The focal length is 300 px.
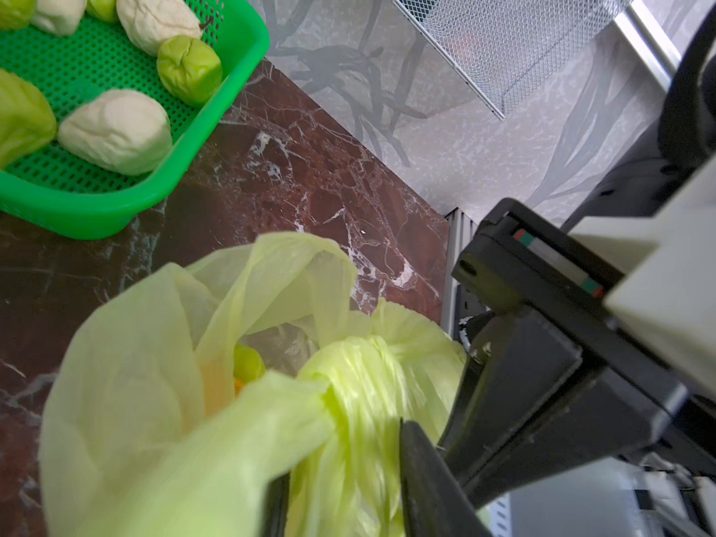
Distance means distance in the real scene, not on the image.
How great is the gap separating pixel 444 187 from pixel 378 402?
0.659 metres

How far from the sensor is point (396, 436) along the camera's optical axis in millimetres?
94

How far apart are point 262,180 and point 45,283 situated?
244mm

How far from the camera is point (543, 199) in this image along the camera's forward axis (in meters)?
0.651

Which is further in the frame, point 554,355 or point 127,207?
point 127,207

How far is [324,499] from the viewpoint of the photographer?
84mm

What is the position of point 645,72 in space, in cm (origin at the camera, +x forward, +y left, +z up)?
(48.0, -44.0, 28.2)

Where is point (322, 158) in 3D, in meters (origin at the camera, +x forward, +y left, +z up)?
(0.500, 0.060, 0.173)

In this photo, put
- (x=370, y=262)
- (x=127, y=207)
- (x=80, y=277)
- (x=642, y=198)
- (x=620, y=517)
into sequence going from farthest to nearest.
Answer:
(x=620, y=517) > (x=370, y=262) > (x=80, y=277) > (x=127, y=207) > (x=642, y=198)

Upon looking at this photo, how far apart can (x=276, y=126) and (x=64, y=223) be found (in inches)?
12.61

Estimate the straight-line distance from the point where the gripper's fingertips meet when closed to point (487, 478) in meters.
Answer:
0.047

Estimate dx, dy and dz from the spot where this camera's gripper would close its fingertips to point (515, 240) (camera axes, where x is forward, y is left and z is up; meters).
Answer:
(0.012, -0.059, 0.059)

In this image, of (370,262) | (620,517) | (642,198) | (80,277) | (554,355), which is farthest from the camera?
(620,517)

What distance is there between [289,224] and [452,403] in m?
0.316

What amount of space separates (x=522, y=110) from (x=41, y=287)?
0.692 meters

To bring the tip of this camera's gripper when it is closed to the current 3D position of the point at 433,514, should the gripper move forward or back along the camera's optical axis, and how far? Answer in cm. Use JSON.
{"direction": "back", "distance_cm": 3.3}

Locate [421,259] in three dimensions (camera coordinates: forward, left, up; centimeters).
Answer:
(54.2, -11.2, 1.5)

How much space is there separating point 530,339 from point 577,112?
1.995 ft

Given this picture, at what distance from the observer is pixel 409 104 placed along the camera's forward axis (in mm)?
595

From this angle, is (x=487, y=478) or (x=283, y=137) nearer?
(x=487, y=478)

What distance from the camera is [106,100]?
244 millimetres

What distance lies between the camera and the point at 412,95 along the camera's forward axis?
0.583 meters

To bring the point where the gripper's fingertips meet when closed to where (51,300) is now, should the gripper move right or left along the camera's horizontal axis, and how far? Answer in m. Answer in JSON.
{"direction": "left", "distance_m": 0.234}

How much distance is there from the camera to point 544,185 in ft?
2.070

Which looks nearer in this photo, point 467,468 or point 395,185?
point 467,468

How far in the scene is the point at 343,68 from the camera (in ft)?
1.908

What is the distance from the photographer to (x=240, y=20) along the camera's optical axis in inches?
14.90
